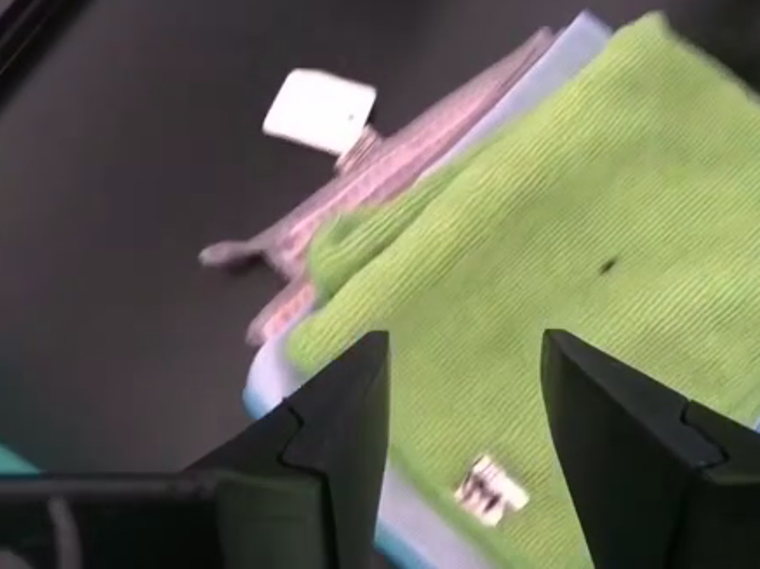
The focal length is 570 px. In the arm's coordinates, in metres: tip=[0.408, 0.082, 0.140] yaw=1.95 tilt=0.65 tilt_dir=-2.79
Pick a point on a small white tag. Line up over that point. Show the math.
Small white tag: at (491, 496)
Spot straight below the gripper: (441, 395)
Gap right in the image ≈ 0.017 m
Gap up in the image ≈ -0.034 m
Image right, in the arm's axes = (cos(yaw), sin(yaw)) = (cos(1.95), sin(1.95)) = (-0.370, 0.929)
Image up, in the arm's axes = (-sin(yaw), cos(yaw)) = (-0.929, -0.370)
Move = gap right × image right + gap up × image up = 0.017 × (-0.370, 0.929) + (-0.034) × (-0.929, -0.370) = (0.025, 0.028) m
Target = tip + move = (0.408, 0.082) + (0.025, 0.028) = (0.433, 0.110) m
Length of the move = √(0.025² + 0.028²) = 0.038 m
Lined up before the move (within 0.02 m)? 0.038 ≥ 0.02, so no
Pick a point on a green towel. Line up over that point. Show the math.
Green towel: at (658, 223)
Spot straight below the gripper: (441, 395)
Gap right in the image ≈ 0.085 m
Gap up in the image ≈ 0.065 m
Image right, in the arm's axes = (cos(yaw), sin(yaw)) = (cos(1.95), sin(1.95)) = (-0.370, 0.929)
Image up, in the arm's axes = (-sin(yaw), cos(yaw)) = (-0.929, -0.370)
Move = gap right × image right + gap up × image up = 0.085 × (-0.370, 0.929) + 0.065 × (-0.929, -0.370) = (-0.092, 0.055) m
Target = tip + move = (0.408, 0.082) + (-0.092, 0.055) = (0.316, 0.137) m
Length of the move = √((-0.092)² + 0.055²) = 0.107 m
Lined up before the move (within 0.02 m)? 0.107 ≥ 0.02, so no
